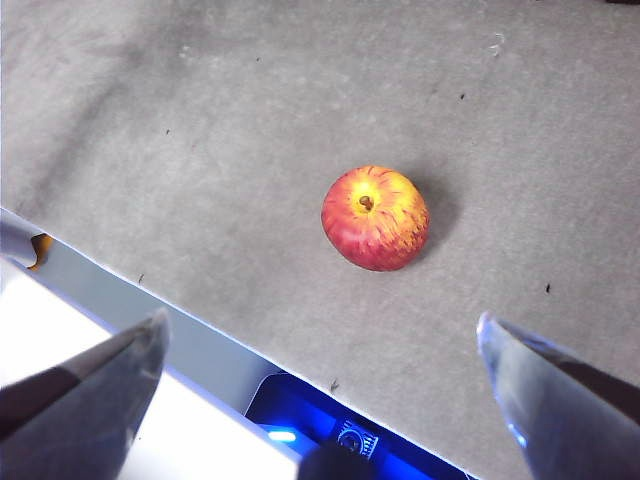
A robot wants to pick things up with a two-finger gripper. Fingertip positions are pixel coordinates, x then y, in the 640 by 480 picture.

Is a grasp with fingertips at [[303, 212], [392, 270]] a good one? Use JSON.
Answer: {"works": false, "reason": "slips"}

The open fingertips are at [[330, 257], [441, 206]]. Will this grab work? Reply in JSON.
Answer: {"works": true}

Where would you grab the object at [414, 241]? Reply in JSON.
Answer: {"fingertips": [[329, 260], [428, 183]]}

